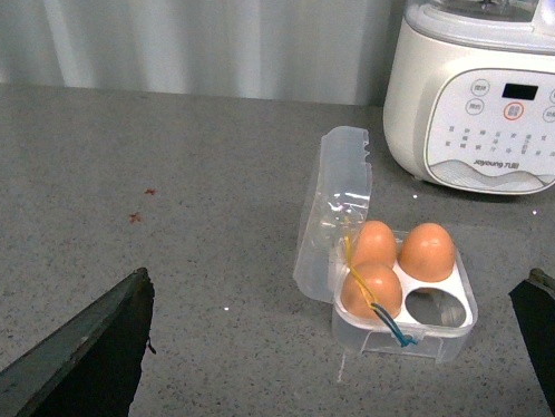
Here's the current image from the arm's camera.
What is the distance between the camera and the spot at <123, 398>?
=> 3 in
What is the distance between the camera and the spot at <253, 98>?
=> 28 in
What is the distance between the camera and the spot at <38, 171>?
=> 20 in
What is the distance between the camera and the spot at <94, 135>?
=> 23 in
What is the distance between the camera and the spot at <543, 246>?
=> 17 in
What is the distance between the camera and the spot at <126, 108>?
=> 27 in
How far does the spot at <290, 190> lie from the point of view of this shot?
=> 19 in
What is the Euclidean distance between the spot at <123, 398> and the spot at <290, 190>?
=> 16 in
